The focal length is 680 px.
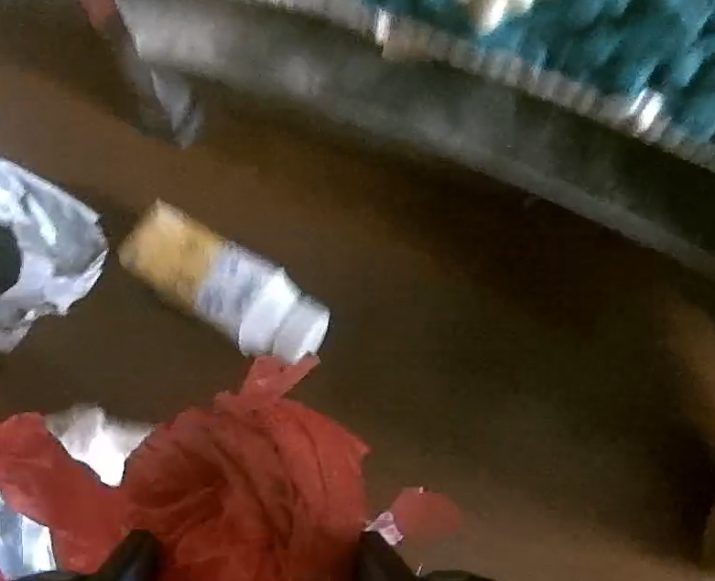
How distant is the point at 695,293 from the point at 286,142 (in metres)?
0.316

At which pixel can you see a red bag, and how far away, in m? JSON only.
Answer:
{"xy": [246, 498], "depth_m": 0.129}

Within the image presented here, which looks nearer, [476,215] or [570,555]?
[570,555]

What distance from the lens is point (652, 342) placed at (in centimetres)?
44.0

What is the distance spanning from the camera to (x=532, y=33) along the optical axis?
24.5 cm

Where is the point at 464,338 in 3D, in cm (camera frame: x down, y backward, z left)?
(3.0, -44.0, -7.0)

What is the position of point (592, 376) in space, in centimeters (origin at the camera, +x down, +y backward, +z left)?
(5.3, -43.2, -15.7)

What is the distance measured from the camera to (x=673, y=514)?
1.315 ft

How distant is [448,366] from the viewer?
17.09 inches

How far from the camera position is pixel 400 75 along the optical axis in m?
0.381

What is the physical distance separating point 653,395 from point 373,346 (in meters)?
0.194

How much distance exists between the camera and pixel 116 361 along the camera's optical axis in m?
0.435

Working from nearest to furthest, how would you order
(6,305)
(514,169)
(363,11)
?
1. (6,305)
2. (363,11)
3. (514,169)

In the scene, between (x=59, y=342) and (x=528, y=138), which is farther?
(x=59, y=342)

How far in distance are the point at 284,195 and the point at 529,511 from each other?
0.268 meters

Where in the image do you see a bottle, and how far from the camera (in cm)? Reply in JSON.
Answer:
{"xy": [223, 287], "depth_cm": 39.8}

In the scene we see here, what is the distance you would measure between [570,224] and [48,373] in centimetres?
37.9

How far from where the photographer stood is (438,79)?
0.380 metres

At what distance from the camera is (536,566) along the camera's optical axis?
1.281 feet

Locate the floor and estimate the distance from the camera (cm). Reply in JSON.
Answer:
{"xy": [457, 333], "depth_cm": 44.2}
